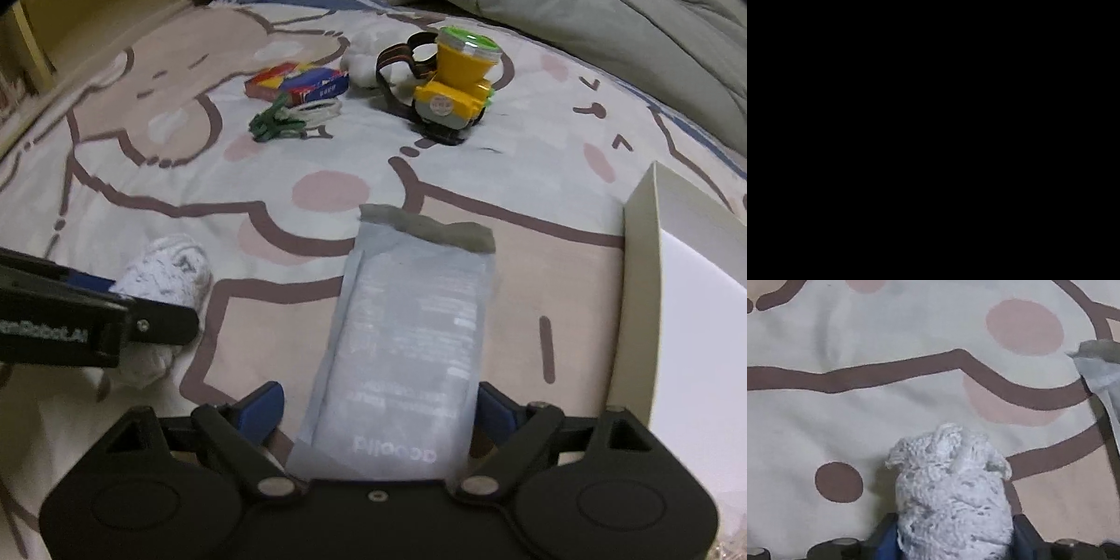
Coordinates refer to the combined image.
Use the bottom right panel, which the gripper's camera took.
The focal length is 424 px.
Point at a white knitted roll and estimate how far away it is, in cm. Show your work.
Position in the image: (952, 522)
Edge pixels: (898, 539), (1013, 525)
Size in the image = sqrt((1013 - 898)**2 + (539 - 525)**2) = 116 px
True size ~ 3.7 cm
Distance from the camera = focal length * true size / size in the image = 424 * 3.7 / 116 = 13.5 cm
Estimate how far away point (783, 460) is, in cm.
16.7
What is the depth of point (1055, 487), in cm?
19.4
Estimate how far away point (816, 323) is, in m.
0.198
